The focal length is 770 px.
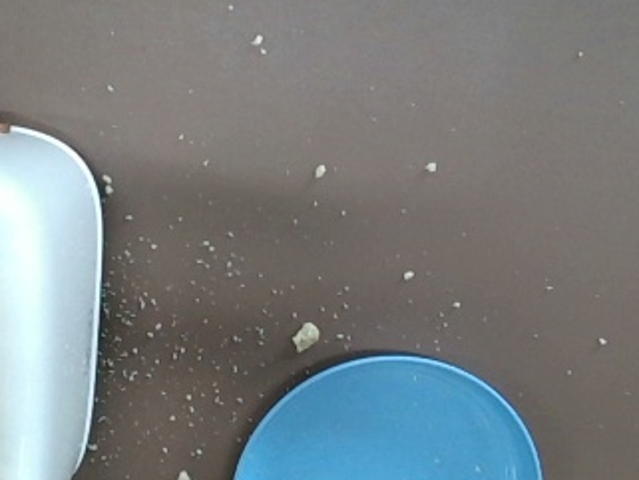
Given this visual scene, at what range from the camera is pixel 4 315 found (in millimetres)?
306

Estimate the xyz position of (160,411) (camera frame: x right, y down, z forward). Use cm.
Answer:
(-10.3, 11.0, 49.1)

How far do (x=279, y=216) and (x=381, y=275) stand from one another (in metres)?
0.075

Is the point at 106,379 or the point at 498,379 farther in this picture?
the point at 498,379

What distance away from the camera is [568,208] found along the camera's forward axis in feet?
1.641

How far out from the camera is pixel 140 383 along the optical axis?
48.5 centimetres

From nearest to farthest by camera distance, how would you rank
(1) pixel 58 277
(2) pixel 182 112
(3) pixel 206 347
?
(1) pixel 58 277
(2) pixel 182 112
(3) pixel 206 347

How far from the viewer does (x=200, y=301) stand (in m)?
0.480

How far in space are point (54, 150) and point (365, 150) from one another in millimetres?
185

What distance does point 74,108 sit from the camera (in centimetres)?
44.7

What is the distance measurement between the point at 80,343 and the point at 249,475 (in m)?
0.151

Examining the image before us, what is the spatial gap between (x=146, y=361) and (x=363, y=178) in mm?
178

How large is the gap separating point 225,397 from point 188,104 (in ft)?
0.614

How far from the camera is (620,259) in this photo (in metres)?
0.512

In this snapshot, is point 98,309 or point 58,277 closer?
point 58,277

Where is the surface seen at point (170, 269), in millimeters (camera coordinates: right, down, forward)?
(-93, 18, 474)

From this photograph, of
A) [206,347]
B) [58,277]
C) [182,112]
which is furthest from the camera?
[206,347]

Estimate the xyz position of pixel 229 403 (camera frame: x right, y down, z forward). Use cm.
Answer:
(-5.8, 10.5, 49.6)

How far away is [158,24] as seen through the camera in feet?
1.459

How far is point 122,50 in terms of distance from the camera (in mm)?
444

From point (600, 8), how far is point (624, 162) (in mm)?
96

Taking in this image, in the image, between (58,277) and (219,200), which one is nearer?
(58,277)

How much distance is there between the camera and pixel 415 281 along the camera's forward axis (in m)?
0.497
